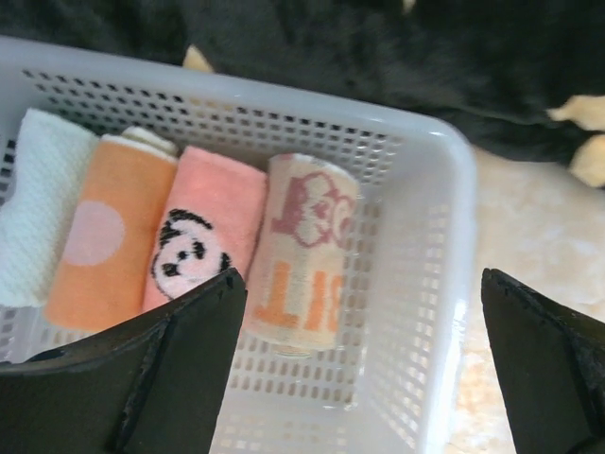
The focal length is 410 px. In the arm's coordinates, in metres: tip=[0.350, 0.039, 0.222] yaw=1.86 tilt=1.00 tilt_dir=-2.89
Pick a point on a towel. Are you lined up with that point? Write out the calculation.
Towel: at (11, 270)
Going straight down, the gripper lands at: (345, 281)
Error right in the image ~ -0.218 m
Error up in the image ~ 0.005 m
Image right, in the arm's axes = (cos(yaw), sin(yaw)) = (cos(1.86), sin(1.86)) = (-0.285, 0.958)
Image up, in the arm's axes = (-sin(yaw), cos(yaw)) = (-0.958, -0.285)
Move = error right * image right + error up * image up = -0.218 * (-0.285, 0.958) + 0.005 * (-0.958, -0.285) = (0.057, -0.210) m
Goal = tip + move = (0.350, 0.039) + (0.057, -0.210) = (0.407, -0.171) m
Distance to move = sqrt(0.057**2 + (-0.210)**2) = 0.218 m
Lined up (within 0.02 m)? 0.218 >= 0.02, so no
